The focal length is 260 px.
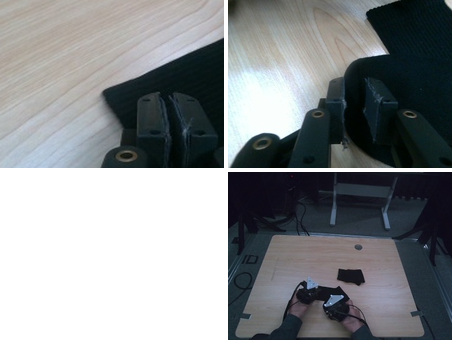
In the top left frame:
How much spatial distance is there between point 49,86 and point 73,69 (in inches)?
0.63

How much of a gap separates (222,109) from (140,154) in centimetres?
6.6

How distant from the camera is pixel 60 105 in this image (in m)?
0.14

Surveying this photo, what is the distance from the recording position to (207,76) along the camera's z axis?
0.421 feet

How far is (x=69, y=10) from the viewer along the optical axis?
0.17m

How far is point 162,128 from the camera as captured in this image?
76 mm

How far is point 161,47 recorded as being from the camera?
0.504 feet

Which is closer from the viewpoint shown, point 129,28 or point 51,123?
point 51,123

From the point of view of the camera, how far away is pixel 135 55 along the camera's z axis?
5.97 inches

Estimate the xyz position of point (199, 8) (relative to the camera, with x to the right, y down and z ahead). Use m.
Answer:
(0.058, -0.049, 0.168)

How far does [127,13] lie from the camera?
0.558 feet

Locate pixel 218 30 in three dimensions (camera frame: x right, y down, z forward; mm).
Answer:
(67, -34, 158)

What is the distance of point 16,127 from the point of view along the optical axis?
13.3 cm

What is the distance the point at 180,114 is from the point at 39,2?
134 mm

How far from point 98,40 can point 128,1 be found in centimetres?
3.8

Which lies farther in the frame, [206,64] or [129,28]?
[129,28]

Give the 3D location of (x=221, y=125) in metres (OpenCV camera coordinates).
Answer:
(0.049, 0.019, 0.111)

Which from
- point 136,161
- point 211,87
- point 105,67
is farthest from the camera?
point 105,67

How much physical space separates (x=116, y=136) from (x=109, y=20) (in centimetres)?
7.8

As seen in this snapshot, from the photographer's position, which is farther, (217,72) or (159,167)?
(217,72)

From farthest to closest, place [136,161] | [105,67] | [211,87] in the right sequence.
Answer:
[105,67]
[211,87]
[136,161]

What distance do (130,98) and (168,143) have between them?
5.1 centimetres

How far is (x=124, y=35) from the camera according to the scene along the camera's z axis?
0.16 metres
